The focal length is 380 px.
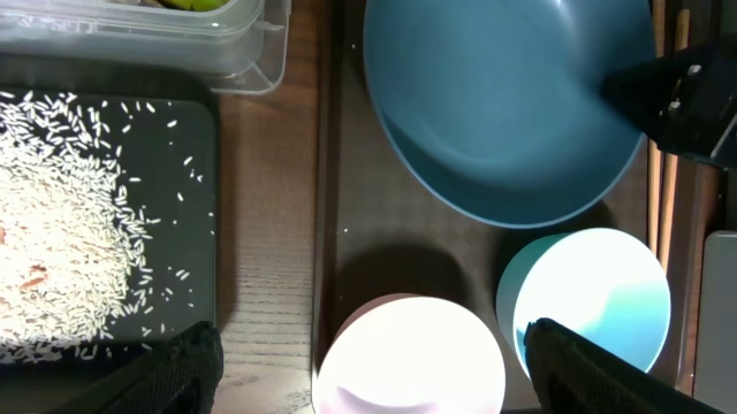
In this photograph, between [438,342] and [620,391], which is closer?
[620,391]

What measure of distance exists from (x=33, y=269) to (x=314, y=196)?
17.8 cm

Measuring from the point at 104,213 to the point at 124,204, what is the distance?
0.044ft

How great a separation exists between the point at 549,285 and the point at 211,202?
24.7 centimetres

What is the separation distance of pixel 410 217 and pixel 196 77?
0.554ft

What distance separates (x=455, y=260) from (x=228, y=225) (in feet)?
0.53

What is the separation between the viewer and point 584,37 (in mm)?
276

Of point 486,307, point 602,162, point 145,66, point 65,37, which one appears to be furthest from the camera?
point 486,307

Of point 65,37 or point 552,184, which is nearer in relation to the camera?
point 65,37

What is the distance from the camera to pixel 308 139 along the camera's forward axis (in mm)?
255

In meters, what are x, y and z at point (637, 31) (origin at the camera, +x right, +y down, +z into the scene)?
(0.182, -0.121, 0.254)

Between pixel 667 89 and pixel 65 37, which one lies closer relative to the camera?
pixel 65 37

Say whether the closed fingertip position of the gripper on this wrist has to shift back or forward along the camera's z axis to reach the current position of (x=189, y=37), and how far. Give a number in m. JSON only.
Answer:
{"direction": "forward", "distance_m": 0.086}

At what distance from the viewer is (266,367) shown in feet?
0.85

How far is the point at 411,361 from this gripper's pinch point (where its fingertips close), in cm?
19.4

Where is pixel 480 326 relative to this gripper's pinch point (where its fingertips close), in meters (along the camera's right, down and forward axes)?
(0.070, 0.041, 0.140)

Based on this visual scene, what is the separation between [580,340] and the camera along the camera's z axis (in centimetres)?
7.6

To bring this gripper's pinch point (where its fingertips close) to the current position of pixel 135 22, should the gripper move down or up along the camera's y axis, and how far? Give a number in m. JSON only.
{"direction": "up", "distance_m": 0.119}

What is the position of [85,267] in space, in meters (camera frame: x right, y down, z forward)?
(-0.179, 0.037, 0.232)

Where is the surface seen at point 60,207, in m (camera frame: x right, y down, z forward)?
(-0.192, 0.000, 0.228)

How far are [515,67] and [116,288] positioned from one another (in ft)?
1.02

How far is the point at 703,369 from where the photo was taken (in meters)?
0.32

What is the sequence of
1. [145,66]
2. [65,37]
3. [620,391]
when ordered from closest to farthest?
[620,391]
[65,37]
[145,66]

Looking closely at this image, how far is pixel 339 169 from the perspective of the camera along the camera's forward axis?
0.26m

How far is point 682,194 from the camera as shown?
1.003 ft

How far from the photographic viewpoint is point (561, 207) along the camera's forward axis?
0.25 metres

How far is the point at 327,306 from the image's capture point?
26.1 cm
